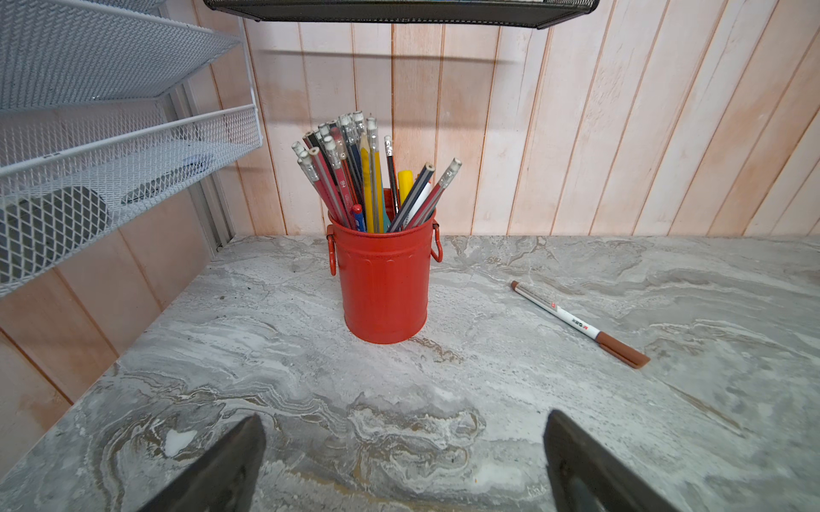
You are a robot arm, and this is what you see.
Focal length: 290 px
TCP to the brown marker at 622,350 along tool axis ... 140mm
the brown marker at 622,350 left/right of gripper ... Right
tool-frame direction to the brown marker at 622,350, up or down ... Down
